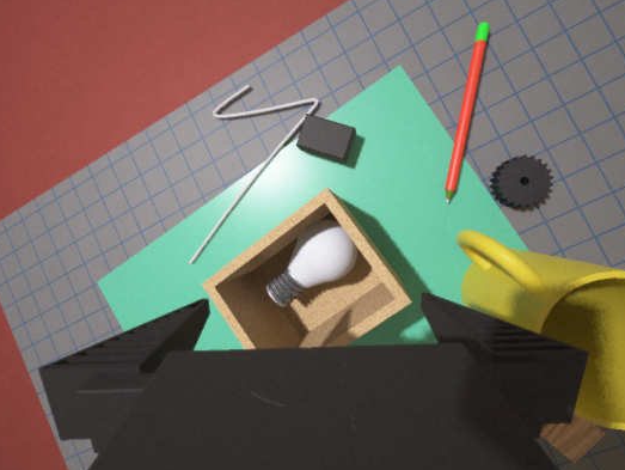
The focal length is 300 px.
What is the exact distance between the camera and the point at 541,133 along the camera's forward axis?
230mm

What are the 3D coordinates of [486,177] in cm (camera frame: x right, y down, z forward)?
(14.3, -4.7, 24.0)

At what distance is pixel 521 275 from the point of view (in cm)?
15.1

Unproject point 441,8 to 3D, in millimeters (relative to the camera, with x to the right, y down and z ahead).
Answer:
(107, -189, 239)

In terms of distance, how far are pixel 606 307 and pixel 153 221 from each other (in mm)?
366

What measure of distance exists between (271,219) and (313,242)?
0.07 m

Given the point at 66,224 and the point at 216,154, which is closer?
the point at 216,154

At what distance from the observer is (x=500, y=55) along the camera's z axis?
0.23 metres

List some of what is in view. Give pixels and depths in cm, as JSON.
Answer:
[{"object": "pen", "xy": [466, 109], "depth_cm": 23.0}, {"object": "bin", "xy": [317, 301], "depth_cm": 26.7}, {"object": "block", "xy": [326, 138], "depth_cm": 24.2}, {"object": "bulb", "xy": [314, 261], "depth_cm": 21.6}, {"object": "gear", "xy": [529, 181], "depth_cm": 22.1}, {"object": "mug", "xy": [598, 319], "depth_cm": 18.7}]

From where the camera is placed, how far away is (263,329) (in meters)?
0.23

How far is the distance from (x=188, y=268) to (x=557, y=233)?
1.063 feet

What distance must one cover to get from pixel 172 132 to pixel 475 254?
0.959 feet

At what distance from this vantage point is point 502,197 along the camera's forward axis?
225 millimetres

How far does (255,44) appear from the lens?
104.3cm

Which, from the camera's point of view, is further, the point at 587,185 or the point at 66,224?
the point at 66,224

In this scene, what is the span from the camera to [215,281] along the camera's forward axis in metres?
0.21

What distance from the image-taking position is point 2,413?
4.399 feet
